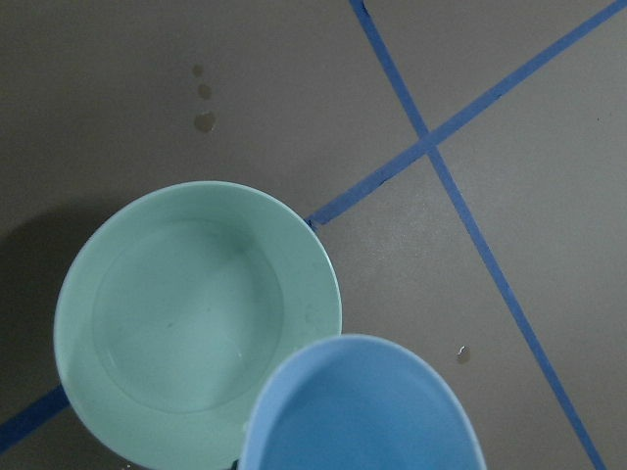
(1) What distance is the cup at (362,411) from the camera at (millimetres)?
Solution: 150 millimetres
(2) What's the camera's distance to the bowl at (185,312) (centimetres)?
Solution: 22.6 centimetres
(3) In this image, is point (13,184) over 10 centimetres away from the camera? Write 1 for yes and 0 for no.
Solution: 1
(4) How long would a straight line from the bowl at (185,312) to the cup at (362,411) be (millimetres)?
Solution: 112 millimetres
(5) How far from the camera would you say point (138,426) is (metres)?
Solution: 0.193 metres
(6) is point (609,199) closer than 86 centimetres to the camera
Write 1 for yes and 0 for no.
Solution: 1
